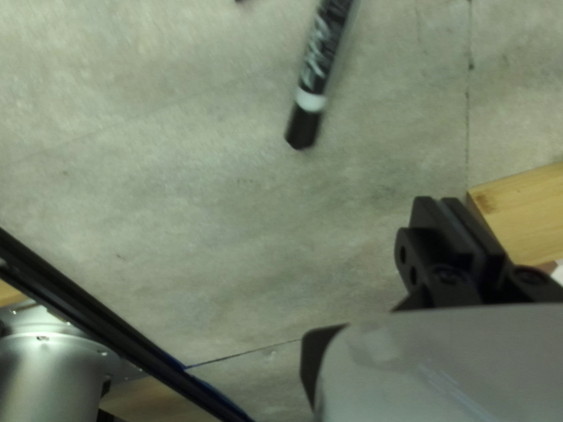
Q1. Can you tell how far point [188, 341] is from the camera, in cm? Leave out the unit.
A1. 42.3

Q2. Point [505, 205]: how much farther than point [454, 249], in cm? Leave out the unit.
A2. 15.5

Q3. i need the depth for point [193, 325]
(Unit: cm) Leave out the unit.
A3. 40.0

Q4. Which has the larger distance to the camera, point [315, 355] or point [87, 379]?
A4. point [87, 379]

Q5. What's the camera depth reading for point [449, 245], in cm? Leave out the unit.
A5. 12.7

